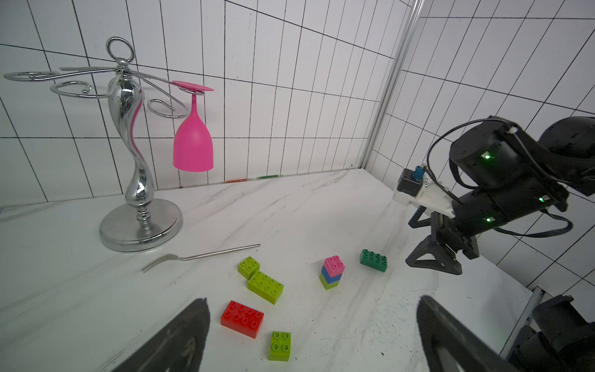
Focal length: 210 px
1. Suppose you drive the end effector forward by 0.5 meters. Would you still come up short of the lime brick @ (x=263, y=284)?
Nope.
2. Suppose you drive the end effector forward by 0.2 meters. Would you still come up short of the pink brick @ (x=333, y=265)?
Yep.
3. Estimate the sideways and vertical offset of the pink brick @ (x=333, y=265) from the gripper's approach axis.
Right: 0.053 meters and down: 0.238 meters.
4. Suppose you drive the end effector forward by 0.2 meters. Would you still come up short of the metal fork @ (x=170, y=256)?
Yep.
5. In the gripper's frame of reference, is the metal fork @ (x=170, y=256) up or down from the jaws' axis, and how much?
Down: 0.215 meters.
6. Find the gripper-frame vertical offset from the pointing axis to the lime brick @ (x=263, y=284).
Down: 0.248 meters.
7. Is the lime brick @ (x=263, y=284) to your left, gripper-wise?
Yep.
